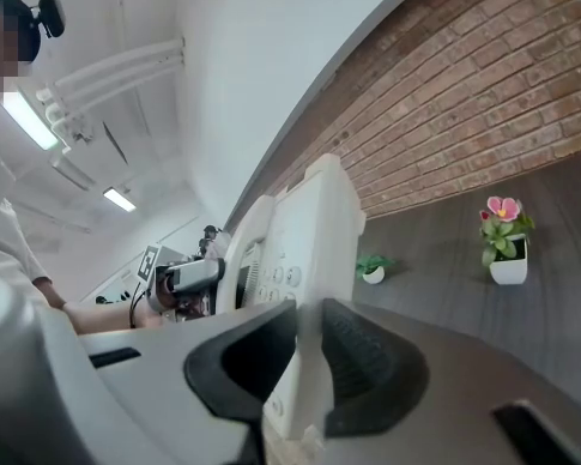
Input: How far off is the surface at (211,97) from whoever took this picture (centimetres)?
Output: Approximately 115.2 cm.
Input: Depth-wise, which is further back, the surface at (147,167) or the surface at (298,156)?
Output: The surface at (147,167).
Input: What's the z-distance of the surface at (397,103) from the camera (centimetres)?
Output: Approximately 49.2 cm.
